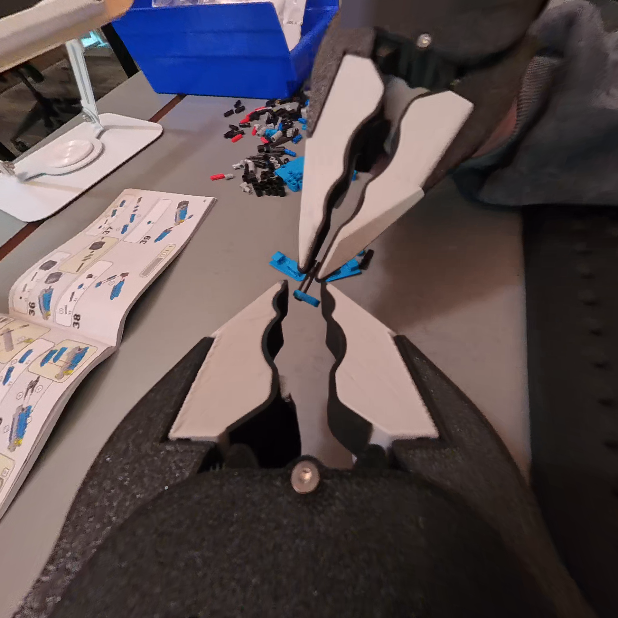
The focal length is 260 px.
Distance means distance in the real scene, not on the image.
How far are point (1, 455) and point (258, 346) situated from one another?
221mm

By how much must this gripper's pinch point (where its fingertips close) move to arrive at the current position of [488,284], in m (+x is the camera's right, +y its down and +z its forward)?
(0.142, -0.005, 0.052)

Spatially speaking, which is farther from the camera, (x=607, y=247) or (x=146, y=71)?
(x=146, y=71)

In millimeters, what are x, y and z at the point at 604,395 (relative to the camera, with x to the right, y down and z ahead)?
(161, 47, 141)

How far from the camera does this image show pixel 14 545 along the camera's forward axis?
15.3 cm

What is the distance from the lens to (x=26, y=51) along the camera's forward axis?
0.24 meters

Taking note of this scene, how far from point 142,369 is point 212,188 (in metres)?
0.22

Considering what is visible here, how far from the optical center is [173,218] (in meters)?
0.28

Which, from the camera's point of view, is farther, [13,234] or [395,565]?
[13,234]

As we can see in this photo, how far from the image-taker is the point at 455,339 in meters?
0.19

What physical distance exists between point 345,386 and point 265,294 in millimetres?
61

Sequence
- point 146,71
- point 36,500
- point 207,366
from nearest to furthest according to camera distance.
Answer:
1. point 207,366
2. point 36,500
3. point 146,71

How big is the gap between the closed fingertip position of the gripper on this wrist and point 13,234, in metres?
0.38

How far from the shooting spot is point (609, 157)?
184mm

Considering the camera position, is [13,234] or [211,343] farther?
[13,234]

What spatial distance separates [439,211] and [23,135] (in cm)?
310.3

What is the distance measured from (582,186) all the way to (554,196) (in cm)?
1.6

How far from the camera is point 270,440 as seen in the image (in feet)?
0.55

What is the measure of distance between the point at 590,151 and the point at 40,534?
439 millimetres

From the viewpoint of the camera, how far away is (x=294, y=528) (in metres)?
0.04

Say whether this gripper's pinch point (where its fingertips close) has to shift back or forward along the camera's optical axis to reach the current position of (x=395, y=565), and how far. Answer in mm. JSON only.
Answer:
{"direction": "back", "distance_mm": 112}

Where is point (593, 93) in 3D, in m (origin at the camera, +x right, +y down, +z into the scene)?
(0.182, -0.138, 0.166)

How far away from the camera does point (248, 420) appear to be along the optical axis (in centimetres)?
6.6

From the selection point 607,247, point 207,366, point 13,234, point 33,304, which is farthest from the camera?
point 13,234

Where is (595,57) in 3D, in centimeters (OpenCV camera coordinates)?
(17.7, -15.6, 16.1)

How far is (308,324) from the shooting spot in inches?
8.06

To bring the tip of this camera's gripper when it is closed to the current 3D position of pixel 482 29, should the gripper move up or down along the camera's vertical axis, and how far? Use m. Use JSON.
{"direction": "up", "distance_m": 0.101}
